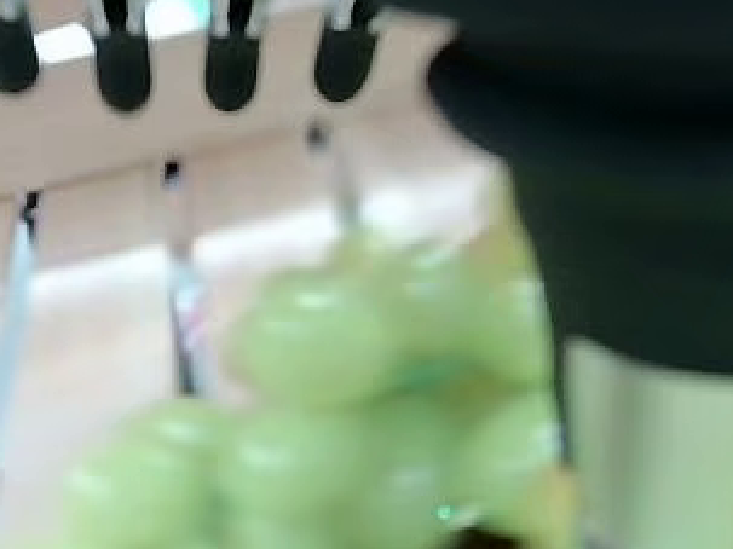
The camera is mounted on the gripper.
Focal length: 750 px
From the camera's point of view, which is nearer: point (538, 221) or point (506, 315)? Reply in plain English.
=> That's point (538, 221).
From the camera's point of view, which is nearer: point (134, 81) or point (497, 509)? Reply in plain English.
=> That's point (497, 509).
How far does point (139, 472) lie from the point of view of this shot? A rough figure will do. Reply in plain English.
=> It's roughly 13 centimeters from the lens.
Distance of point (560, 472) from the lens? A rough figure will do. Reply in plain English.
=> Somewhere near 11 centimeters.
